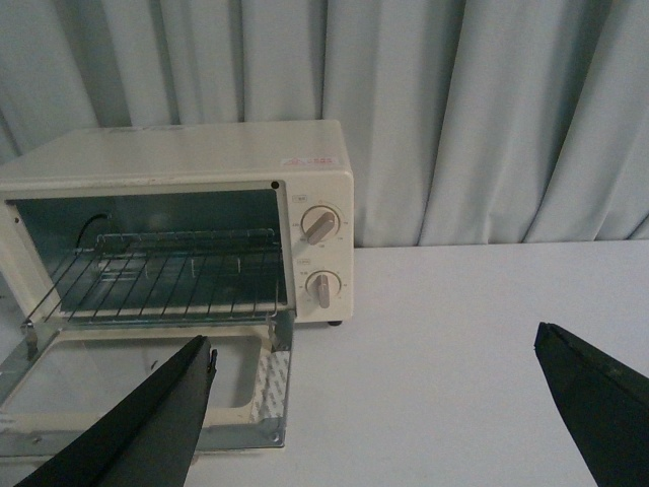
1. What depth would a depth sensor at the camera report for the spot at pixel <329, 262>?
It's roughly 0.41 m from the lens.
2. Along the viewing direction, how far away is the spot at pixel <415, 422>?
0.38 m.
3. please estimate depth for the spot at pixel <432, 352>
Depth: 0.45 m.
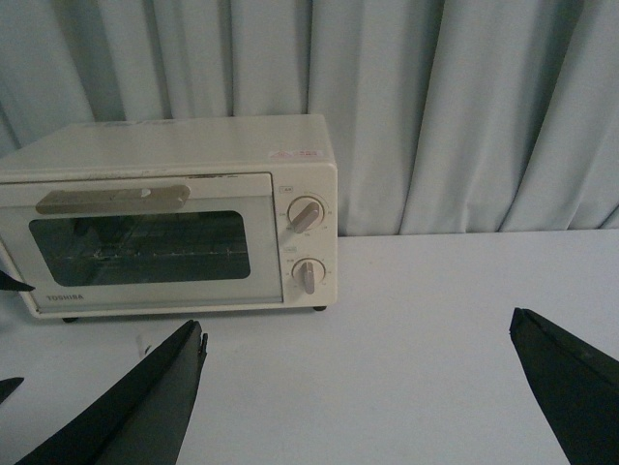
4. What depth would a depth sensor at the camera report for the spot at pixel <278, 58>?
It's roughly 0.50 m from the lens.
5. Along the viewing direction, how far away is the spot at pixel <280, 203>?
0.39 m.
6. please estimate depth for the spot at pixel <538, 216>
Depth: 0.63 m.
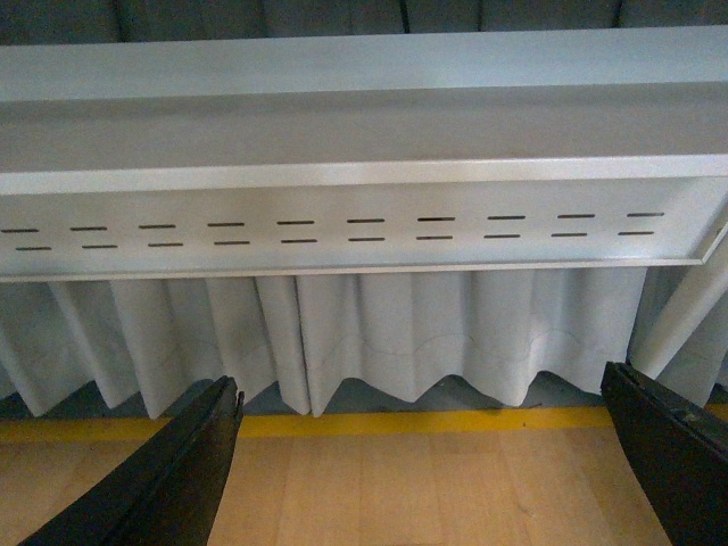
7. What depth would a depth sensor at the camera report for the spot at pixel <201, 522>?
It's roughly 0.08 m from the lens.
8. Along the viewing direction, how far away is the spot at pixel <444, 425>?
0.81 m.
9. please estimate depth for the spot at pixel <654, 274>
Depth: 0.78 m.
